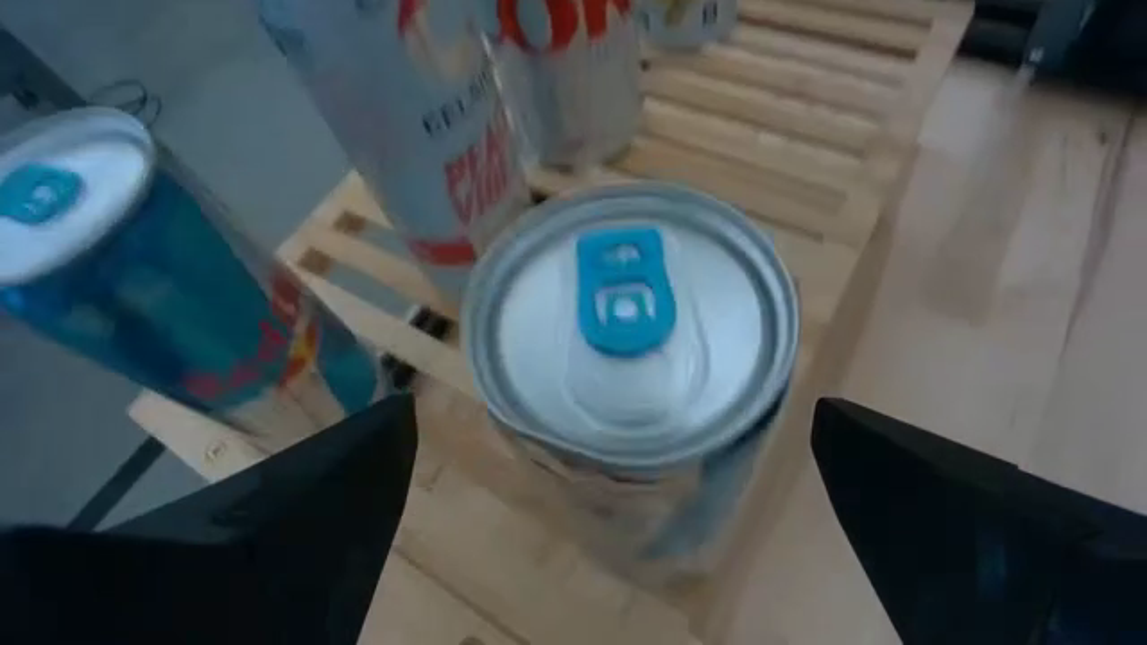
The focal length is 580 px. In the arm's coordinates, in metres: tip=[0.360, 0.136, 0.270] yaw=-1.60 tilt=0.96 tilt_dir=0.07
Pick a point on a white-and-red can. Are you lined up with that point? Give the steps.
White-and-red can: pixel (448, 124)
Where the gripper would land if it went straight down: (631, 429)
Offset right in the image ~ -0.050 m
Offset up in the image ~ 0.107 m
Image right, in the arm's axes = (cos(yaw), sin(yaw)) = (cos(-1.60), sin(-1.60)) = (-0.029, -1.000)
Image up, in the arm's axes = (-sin(yaw), cos(yaw)) = (1.000, -0.029)
Move = offset right * image right + offset up * image up = -0.050 * (-0.029, -1.000) + 0.107 * (1.000, -0.029) = (0.108, 0.047) m
New position = tip + move = (0.360, 0.136) + (0.108, 0.047) = (0.468, 0.183) m
Length of the move = sqrt(0.108**2 + 0.047**2) = 0.118 m
Lined up (within 0.02 m)? 0.118 >= 0.02, so no
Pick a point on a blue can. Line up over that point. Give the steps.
Blue can: pixel (124, 269)
Where the gripper would land if it went straight down: (631, 429)
Offset right in the image ~ -0.107 m
Offset up in the image ~ 0.036 m
Image right, in the arm's axes = (cos(yaw), sin(yaw)) = (cos(-1.60), sin(-1.60)) = (-0.029, -1.000)
Image up, in the arm's axes = (-sin(yaw), cos(yaw)) = (1.000, -0.029)
Move = offset right * image right + offset up * image up = -0.107 * (-0.029, -1.000) + 0.036 * (1.000, -0.029) = (0.039, 0.106) m
New position = tip + move = (0.360, 0.136) + (0.039, 0.106) = (0.399, 0.242) m
Length of the move = sqrt(0.039**2 + 0.106**2) = 0.113 m
Lined up before moving (within 0.02 m)? 0.113 >= 0.02, so no
